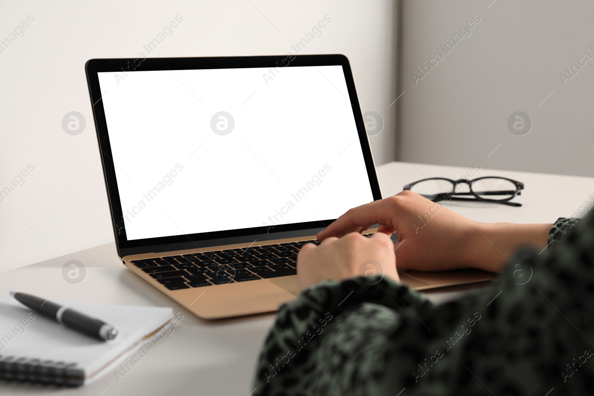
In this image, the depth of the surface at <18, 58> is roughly 106.8 centimeters.
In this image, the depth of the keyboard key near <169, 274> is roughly 65.7 centimeters.
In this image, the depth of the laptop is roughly 78.9 centimeters.
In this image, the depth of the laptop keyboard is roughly 67.6 centimeters.
